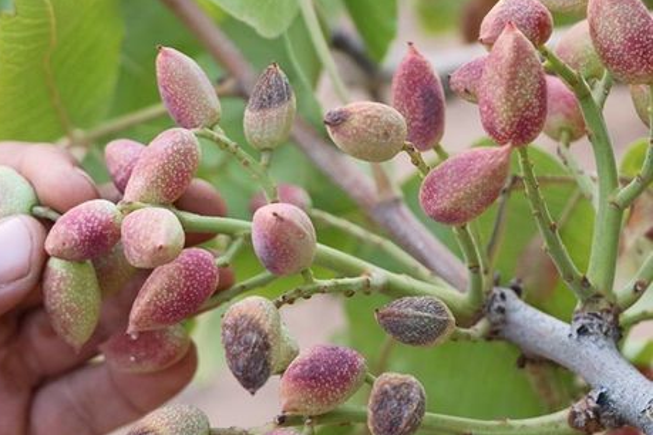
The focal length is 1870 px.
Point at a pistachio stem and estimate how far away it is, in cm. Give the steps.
Location: (602, 185)
Endpoints: (548, 49), (611, 290)
Size in the image = √((611 - 548)² + (290 - 49)²) = 249 px
True size ≈ 5.4 cm
Distance from the camera = focal length · true size / size in the image = 1870 · 5.4 / 249 = 40.6 cm
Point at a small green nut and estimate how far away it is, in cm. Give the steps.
Location: (71, 300)
Endpoints: (64, 260), (78, 350)
Size in the image = √((78 - 64)² + (350 - 260)²) = 91 px
True size ≈ 2.1 cm
Distance from the camera = focal length · true size / size in the image = 1870 · 2.1 / 91 = 43.2 cm
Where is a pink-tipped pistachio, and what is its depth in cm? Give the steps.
Location: (512, 90)
Endpoints: (510, 23), (515, 145)
Size in the image = √((515 - 510)² + (145 - 23)²) = 122 px
True size ≈ 2.5 cm
Distance from the camera = focal length · true size / size in the image = 1870 · 2.5 / 122 = 38.3 cm
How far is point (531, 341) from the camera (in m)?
0.421
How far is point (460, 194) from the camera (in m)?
0.389
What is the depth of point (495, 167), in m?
0.387
